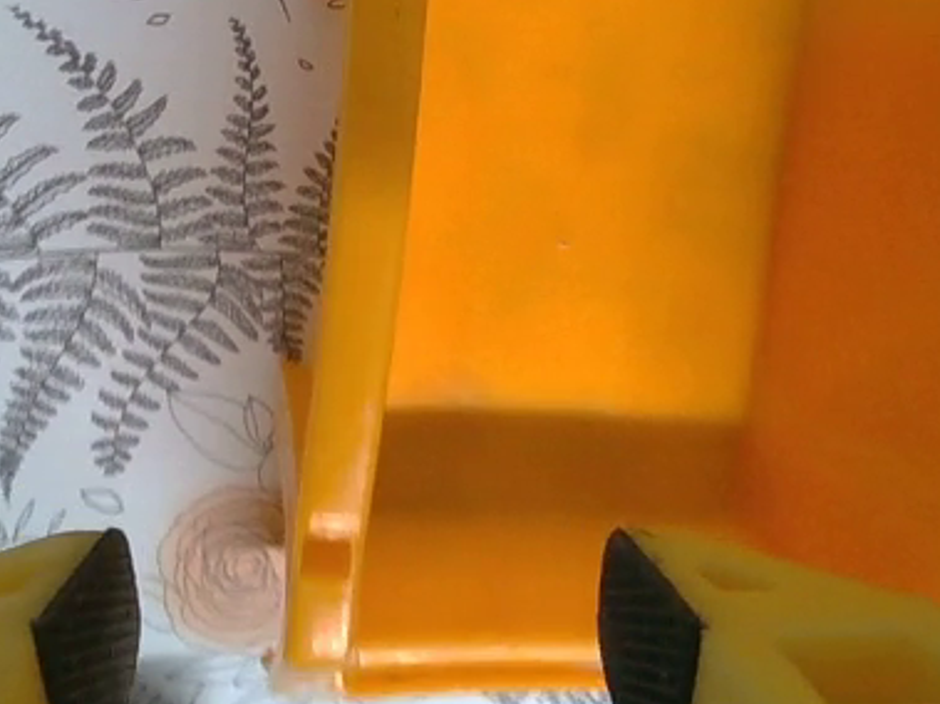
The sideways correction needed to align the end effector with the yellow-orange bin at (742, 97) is three inches to the right.
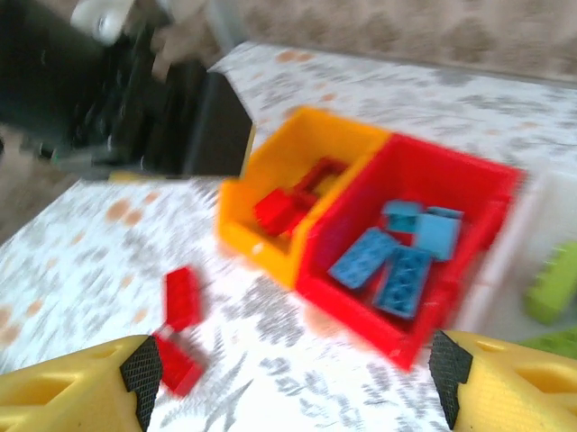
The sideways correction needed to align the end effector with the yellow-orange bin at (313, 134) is one inch to the right.
